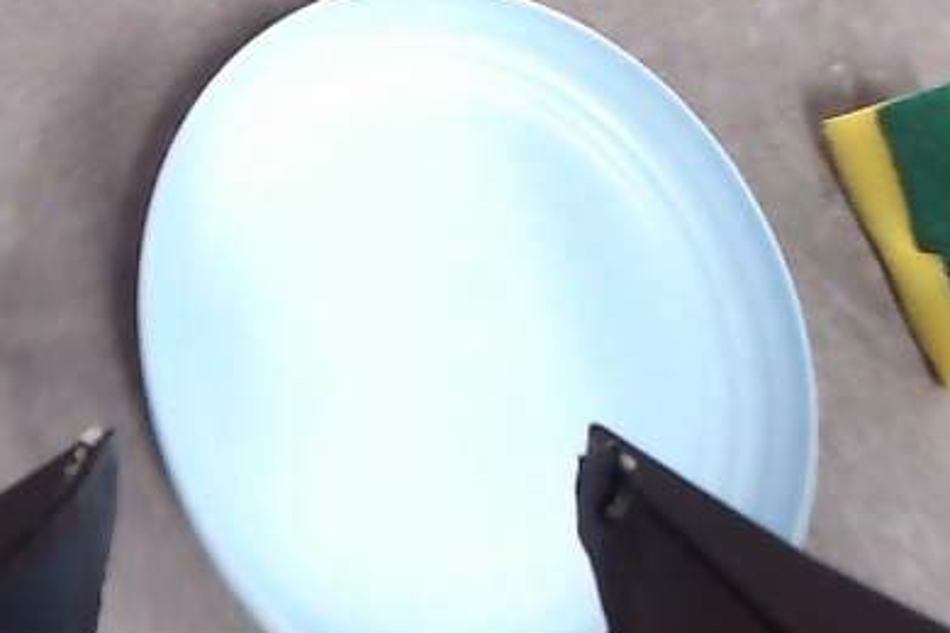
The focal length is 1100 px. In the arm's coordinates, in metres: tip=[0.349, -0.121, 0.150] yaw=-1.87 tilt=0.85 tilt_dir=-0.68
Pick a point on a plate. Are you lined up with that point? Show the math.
Plate: at (476, 359)
Where the gripper would land if lowered straight down: (105, 594)
Gap right in the image ≈ 0.098 m
Gap up in the image ≈ 0.067 m
Image right, in the arm's axes = (cos(yaw), sin(yaw)) = (cos(-1.87), sin(-1.87)) = (-0.295, -0.956)
Image up, in the arm's axes = (-sin(yaw), cos(yaw)) = (0.956, -0.295)
Move = gap right * image right + gap up * image up = 0.098 * (-0.295, -0.956) + 0.067 * (0.956, -0.295) = (0.035, -0.113) m
Target = tip + move = (0.349, -0.121) + (0.035, -0.113) = (0.384, -0.234) m
Length of the move = sqrt(0.035^2 + (-0.113)^2) = 0.118 m
Lined up (within 0.02 m)? 0.118 >= 0.02, so no
